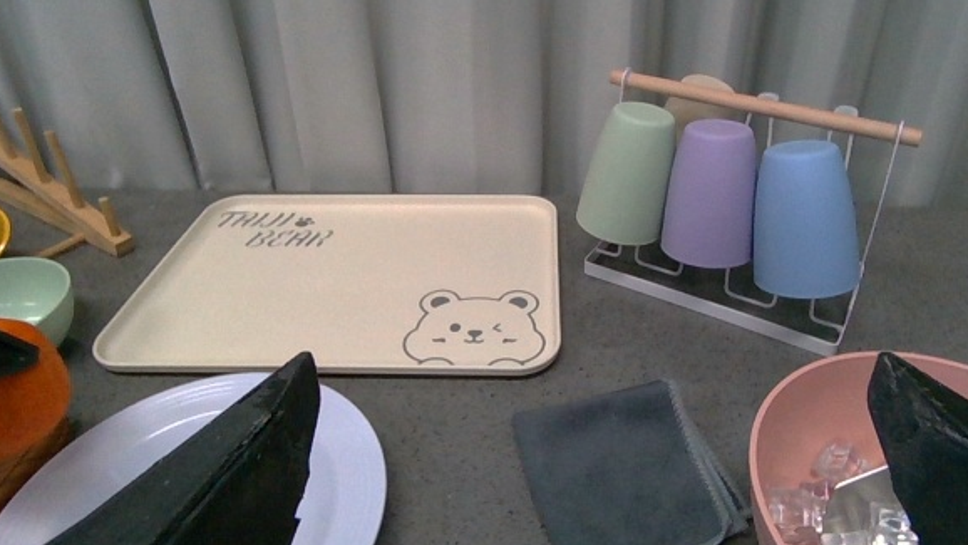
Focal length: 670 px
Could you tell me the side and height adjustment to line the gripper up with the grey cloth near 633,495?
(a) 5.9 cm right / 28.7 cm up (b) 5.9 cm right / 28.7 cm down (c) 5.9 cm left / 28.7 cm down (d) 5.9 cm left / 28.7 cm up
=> (b)
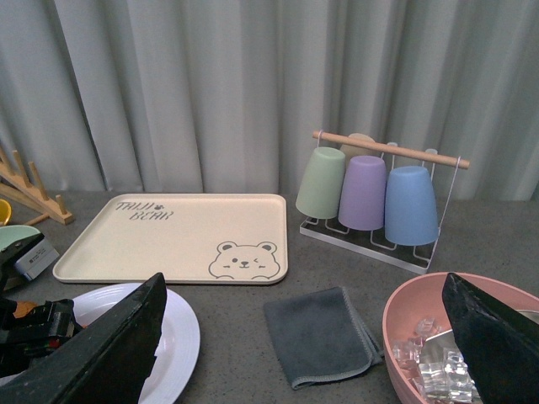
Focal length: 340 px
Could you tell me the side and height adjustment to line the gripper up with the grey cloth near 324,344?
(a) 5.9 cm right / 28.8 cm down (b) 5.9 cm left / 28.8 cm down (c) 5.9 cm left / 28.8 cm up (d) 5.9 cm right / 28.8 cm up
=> (a)
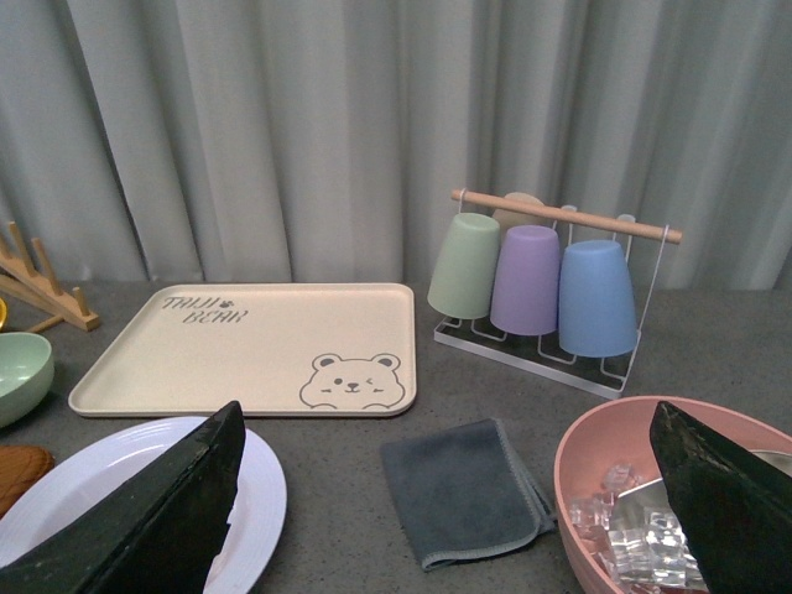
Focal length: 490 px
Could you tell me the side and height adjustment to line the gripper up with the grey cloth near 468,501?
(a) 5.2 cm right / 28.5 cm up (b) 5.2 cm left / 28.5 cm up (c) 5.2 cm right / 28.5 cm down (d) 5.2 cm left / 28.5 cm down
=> (c)
